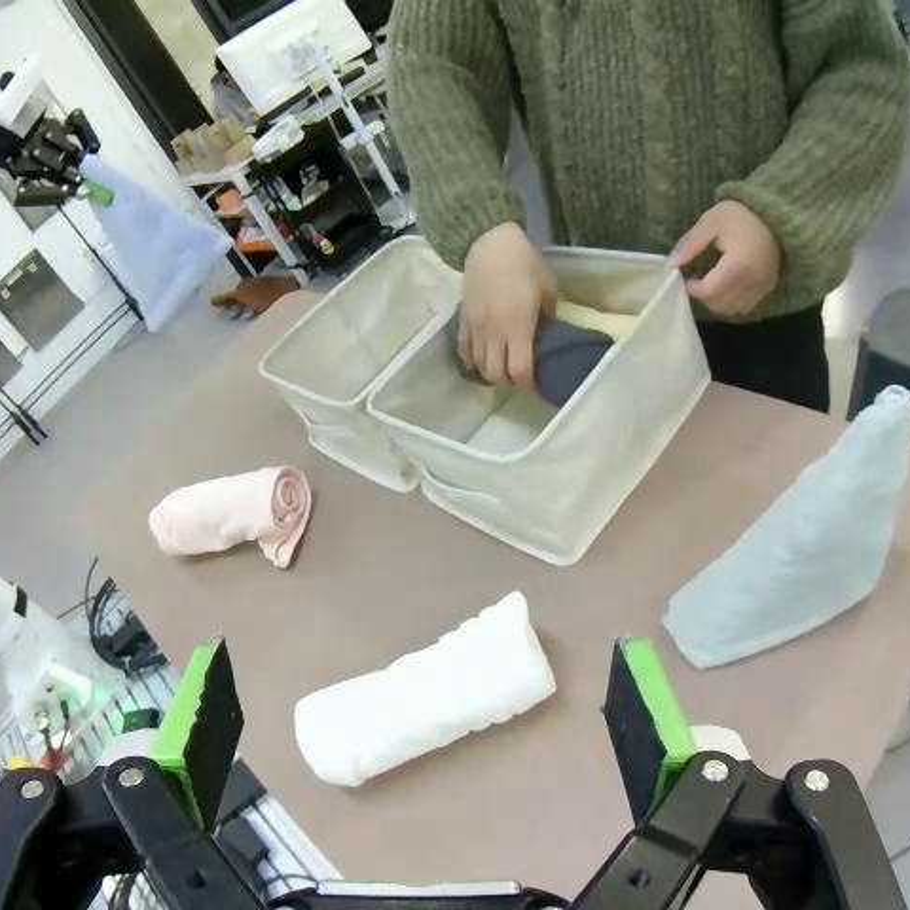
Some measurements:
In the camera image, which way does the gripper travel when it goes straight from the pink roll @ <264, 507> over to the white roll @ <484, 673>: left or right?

right

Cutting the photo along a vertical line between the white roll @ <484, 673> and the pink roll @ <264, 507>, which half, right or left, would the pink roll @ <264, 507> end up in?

left

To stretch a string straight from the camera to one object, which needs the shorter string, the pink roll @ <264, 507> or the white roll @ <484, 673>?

the white roll

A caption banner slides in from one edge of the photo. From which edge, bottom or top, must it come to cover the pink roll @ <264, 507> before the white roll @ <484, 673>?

top

